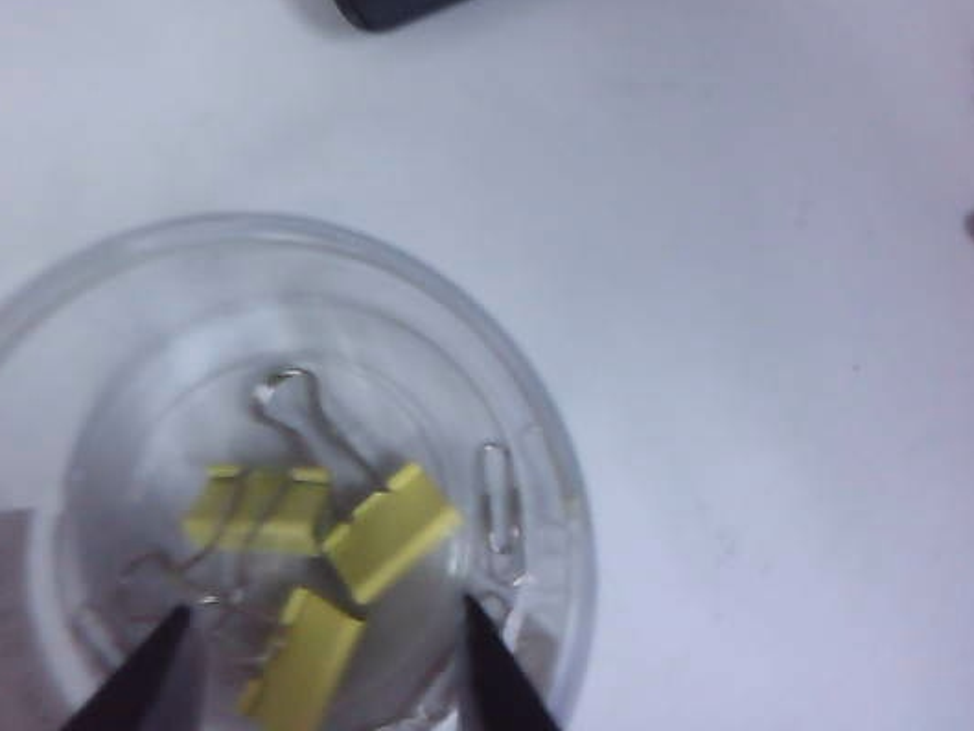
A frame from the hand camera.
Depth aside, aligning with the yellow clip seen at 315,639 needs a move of 10 millimetres left and 59 millimetres down.
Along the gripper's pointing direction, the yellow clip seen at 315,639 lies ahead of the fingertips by 45 millimetres.
